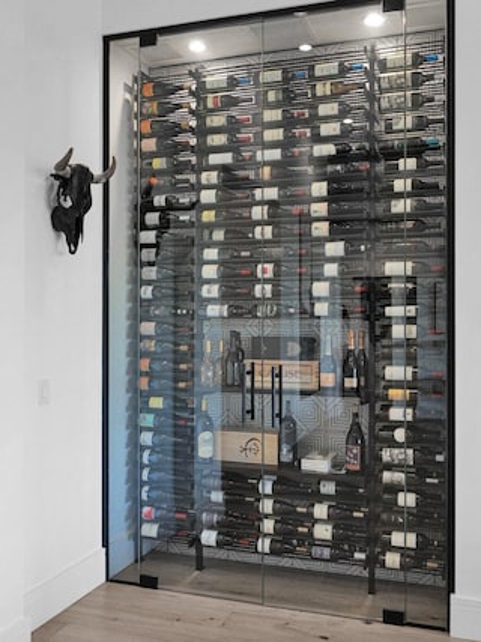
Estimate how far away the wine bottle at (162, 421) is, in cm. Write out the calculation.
Opposite edges: (137, 420), (193, 420)
True size ≈ 29.3 cm
Size in the image = 193 - 137 = 56 px
Focal length ≈ 620 px
Depth = focal length · true size / size in the image = 620 · 29.3 / 56 = 324.4 cm
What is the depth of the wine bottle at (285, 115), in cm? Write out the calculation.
Opposite edges: (262, 116), (315, 114)
True size ≈ 25.5 cm
Size in the image = √((315 - 262)² + (116 - 114)²) = 53 px
Depth = focal length · true size / size in the image = 620 · 25.5 / 53 = 298.3 cm
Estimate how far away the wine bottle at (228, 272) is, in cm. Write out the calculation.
Opposite edges: (201, 271), (255, 271)
True size ≈ 27.4 cm
Size in the image = 255 - 201 = 54 px
Depth = focal length · true size / size in the image = 620 · 27.4 / 54 = 314.6 cm
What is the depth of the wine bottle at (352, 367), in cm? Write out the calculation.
Opposite edges: (352, 329), (354, 395)
True size ≈ 31.2 cm
Size in the image = √((354 - 352)² + (395 - 329)²) = 66 px
Depth = focal length · true size / size in the image = 620 · 31.2 / 66 = 293.1 cm
